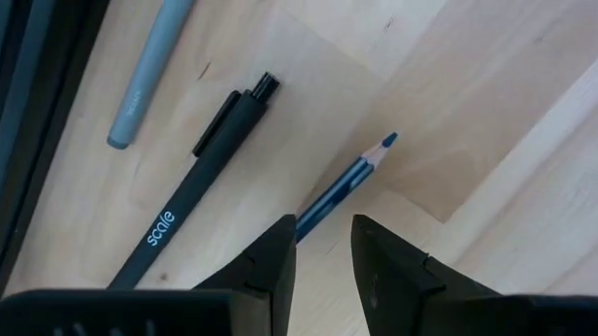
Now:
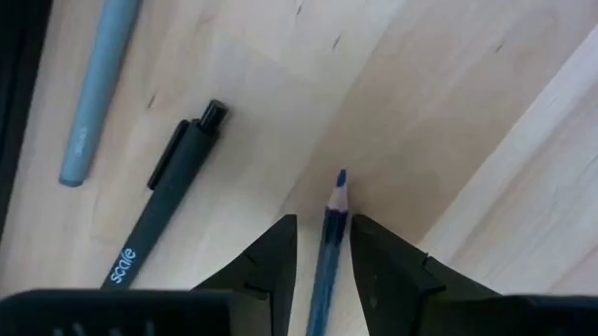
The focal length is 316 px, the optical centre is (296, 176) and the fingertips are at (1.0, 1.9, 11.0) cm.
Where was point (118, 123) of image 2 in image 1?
[170, 90]
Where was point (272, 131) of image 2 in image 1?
[319, 106]
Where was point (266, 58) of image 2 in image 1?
[320, 36]
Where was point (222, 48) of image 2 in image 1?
[280, 24]
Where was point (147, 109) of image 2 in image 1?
[199, 78]
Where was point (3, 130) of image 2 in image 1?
[60, 86]
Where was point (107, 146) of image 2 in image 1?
[157, 110]
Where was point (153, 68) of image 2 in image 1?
[211, 38]
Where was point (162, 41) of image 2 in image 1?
[223, 13]
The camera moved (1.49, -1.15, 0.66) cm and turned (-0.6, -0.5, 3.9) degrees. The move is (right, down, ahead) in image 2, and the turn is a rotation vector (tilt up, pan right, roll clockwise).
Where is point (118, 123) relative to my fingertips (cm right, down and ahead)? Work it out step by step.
In image 1: (170, 90)
Lens distortion: small
Without the rotation = (170, 90) rotated by (0.6, 0.5, -3.9) degrees = (167, 95)
Parallax in x = 167 − 118 = 49 px
Pixels from centre = 167 − 296 = -129 px
Depth = (focal length × move right − pixels from centre × move ahead) ÷ parallax = (316 × 1.49 − (-129) × 0.66) ÷ 49 = (470.84 − (-85.14)) ÷ 49 = 555.98 ÷ 49 = 11.3 cm
Right of the camera = (x − centre x) × depth ÷ focal length = (118 − 296) × 11.3 ÷ 316 = -6.4 cm
Down from the camera = (y − centre y) × depth ÷ focal length = (123 − 176) × 11.3 ÷ 316 = -1.9 cm
From the fingertips = (right, down, depth) − fingertips = (-6.4, -1.9, 11.3) − (1.0, 1.9, 11.0) = (-7.4, -3.8, 0.3) cm
Between the fingers? no
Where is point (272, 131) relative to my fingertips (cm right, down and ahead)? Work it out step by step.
In image 1: (319, 106)
Lens distortion: small
Without the rotation = (319, 106) rotated by (0.6, 0.5, -3.9) degrees = (317, 101)
Parallax in x = 317 − 272 = 45 px
Pixels from centre = 317 − 296 = 21 px
Depth = (focal length × move right − pixels from centre × move ahead) ÷ parallax = (316 × 1.49 − 21 × 0.66) ÷ 45 = (470.84 − 13.86) ÷ 45 = 456.98 ÷ 45 = 10.2 cm
Right of the camera = (x − centre x) × depth ÷ focal length = (272 − 296) × 10.2 ÷ 316 = -0.8 cm
Down from the camera = (y − centre y) × depth ÷ focal length = (131 − 176) × 10.2 ÷ 316 = -1.5 cm
From the fingertips = (right, down, depth) − fingertips = (-0.8, -1.5, 10.2) − (1.0, 1.9, 11.0) = (-1.8, -3.4, -0.8) cm
Between the fingers? no
